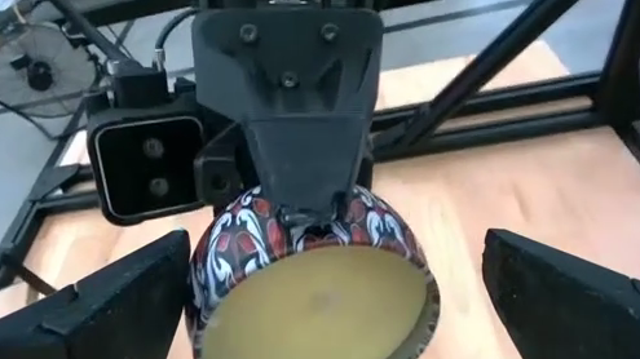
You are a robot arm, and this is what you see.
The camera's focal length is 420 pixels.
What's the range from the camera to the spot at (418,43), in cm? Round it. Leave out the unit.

210

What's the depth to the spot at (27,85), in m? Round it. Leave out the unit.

2.03

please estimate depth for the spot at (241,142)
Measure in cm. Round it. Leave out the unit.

17

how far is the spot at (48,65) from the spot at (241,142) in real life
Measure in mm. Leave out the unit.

2374

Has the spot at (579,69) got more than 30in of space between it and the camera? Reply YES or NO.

NO.

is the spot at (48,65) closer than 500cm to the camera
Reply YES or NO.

YES.

